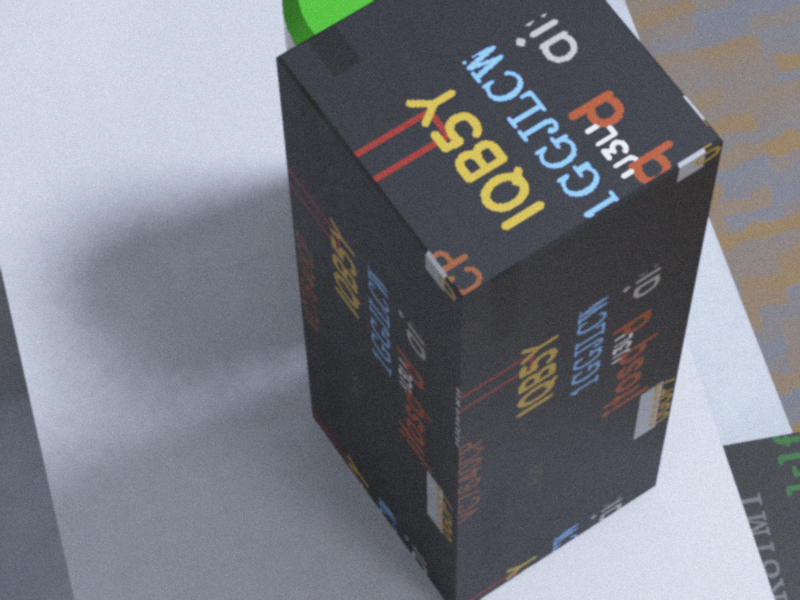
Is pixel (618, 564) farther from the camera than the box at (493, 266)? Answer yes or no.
yes
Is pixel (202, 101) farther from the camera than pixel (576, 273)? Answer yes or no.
yes
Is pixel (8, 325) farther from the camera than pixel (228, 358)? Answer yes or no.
yes
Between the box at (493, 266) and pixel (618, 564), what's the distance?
Looks like 20.1cm.
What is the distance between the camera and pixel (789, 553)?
It's roughly 108.1cm from the lens.
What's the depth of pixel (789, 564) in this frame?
It's roughly 107.9cm from the lens.
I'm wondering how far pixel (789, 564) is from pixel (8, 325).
About 32.9cm, straight-line.
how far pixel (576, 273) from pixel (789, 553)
Looks like 51.9cm.
